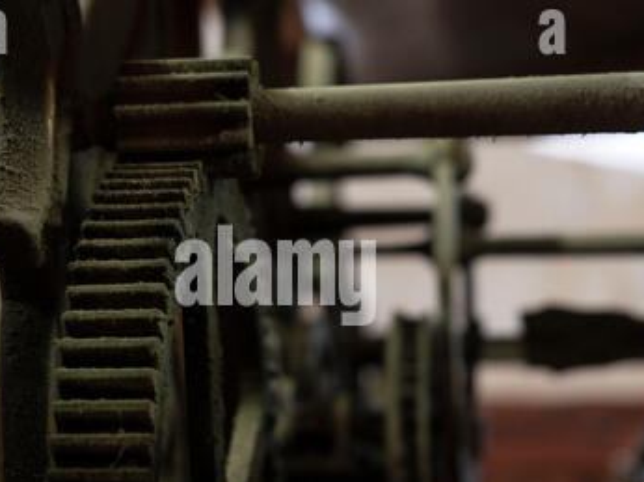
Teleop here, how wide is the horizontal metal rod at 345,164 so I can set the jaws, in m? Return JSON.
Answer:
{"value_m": 0.012}
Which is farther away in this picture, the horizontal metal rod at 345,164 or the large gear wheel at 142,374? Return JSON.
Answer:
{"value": "horizontal metal rod"}
